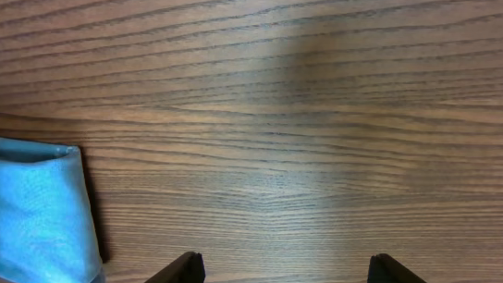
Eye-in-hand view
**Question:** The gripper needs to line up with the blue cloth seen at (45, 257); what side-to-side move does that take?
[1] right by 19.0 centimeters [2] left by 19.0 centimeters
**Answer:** [2]

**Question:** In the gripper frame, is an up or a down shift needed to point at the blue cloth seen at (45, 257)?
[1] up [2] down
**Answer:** [2]

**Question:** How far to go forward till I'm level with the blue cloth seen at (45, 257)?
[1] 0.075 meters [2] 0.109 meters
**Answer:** [2]

